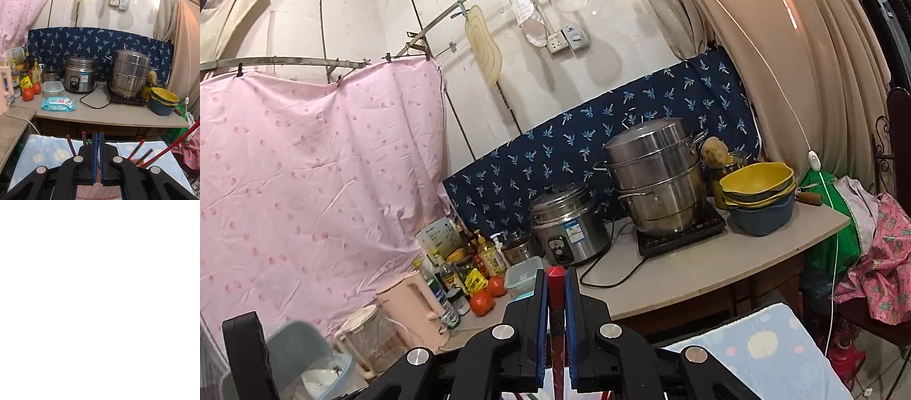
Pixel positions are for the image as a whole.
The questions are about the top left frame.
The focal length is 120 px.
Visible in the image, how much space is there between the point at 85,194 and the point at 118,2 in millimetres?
1369

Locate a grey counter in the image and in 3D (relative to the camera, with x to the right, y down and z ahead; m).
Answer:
[117, 117], at (0.105, 0.102, 0.694)

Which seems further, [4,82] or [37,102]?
[37,102]

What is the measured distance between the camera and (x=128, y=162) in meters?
0.072

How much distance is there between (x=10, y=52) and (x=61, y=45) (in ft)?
1.545

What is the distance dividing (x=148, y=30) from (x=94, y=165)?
1.356 metres

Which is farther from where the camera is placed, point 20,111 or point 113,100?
point 113,100

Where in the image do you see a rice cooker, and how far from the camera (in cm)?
[79, 76], 82.7 cm

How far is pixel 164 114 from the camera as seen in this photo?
2.563ft

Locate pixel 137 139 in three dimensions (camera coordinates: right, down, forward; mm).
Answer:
(302, 314, 905)

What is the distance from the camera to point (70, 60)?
81.7cm

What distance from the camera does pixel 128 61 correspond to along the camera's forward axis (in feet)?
2.412

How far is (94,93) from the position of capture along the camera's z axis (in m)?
0.954

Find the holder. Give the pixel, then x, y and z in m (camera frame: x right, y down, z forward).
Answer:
[98, 193], at (-0.004, 0.247, 0.250)

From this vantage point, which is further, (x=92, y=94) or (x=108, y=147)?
(x=92, y=94)

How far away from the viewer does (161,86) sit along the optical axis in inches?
39.38

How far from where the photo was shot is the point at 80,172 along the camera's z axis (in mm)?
67

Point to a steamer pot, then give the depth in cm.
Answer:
(130,74), 76.4 cm

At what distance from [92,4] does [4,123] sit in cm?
121.2

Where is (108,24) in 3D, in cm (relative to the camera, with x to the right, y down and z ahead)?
(8.8, -73.7, 101.4)

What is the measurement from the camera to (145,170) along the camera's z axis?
6.7 cm
